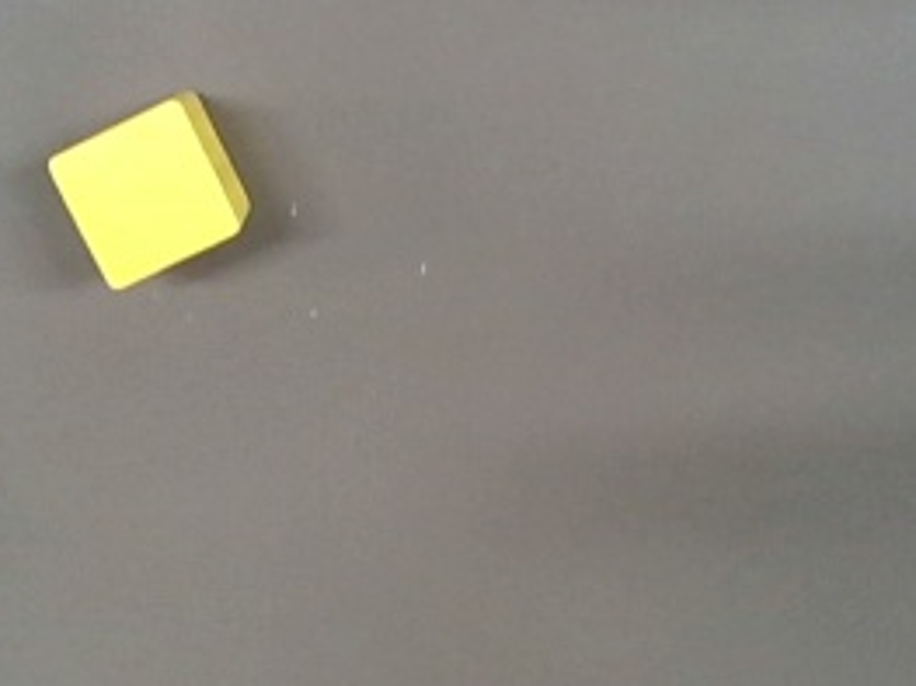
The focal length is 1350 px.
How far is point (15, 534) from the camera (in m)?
0.519
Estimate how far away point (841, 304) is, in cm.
50.2
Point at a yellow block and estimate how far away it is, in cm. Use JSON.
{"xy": [151, 189], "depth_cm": 44.1}
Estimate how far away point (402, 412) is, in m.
0.510
